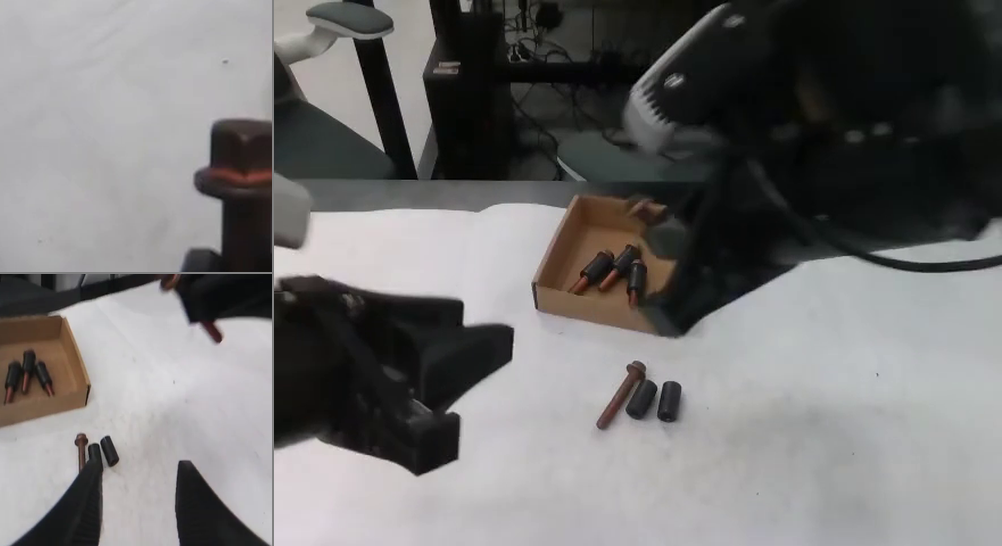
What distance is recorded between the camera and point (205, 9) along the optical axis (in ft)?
1.21

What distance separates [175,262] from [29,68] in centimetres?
12.1

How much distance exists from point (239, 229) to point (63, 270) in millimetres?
237

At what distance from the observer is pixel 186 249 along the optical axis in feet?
1.11

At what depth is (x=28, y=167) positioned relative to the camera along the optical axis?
357mm

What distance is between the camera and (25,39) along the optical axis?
369 millimetres

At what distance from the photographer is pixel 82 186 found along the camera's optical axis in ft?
1.15

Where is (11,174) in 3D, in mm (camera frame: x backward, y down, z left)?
(-357, 18, 59)

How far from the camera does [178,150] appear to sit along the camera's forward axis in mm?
350

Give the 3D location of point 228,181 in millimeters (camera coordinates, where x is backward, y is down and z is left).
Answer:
(-113, 7, -15)

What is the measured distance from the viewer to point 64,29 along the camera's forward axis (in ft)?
1.21

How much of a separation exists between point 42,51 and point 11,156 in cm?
5.4

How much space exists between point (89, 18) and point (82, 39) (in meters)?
0.01

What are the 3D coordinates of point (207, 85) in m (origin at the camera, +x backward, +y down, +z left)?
(-0.356, -0.026, -0.036)

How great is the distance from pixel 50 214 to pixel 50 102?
2.18 inches

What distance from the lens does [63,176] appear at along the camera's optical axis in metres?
0.35

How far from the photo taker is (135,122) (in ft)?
1.16

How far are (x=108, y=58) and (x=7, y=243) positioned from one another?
0.329ft
